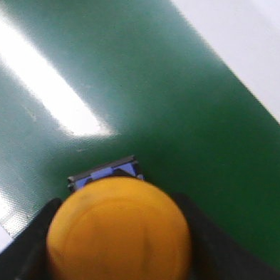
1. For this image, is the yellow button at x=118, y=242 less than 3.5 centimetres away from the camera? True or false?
False.
